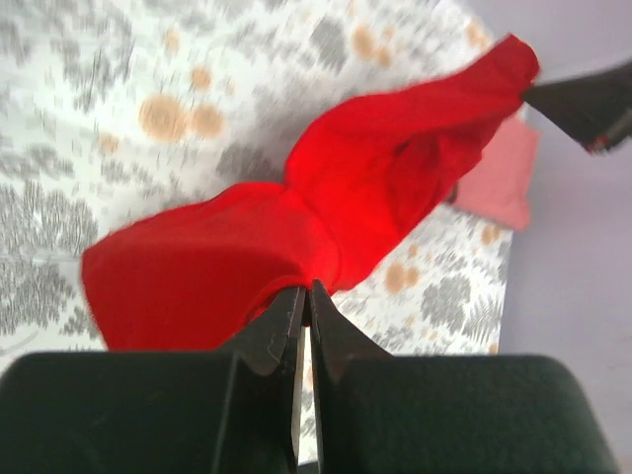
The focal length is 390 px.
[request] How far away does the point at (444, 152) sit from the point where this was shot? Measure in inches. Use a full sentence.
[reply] In this image, the depth of the point at (444, 152) is roughly 16.4 in.
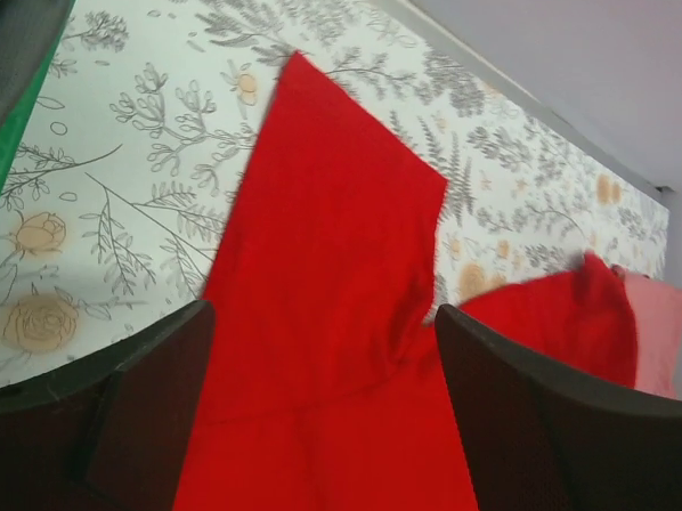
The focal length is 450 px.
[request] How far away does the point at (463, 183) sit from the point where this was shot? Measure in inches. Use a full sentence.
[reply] In this image, the depth of the point at (463, 183) is roughly 15.0 in.
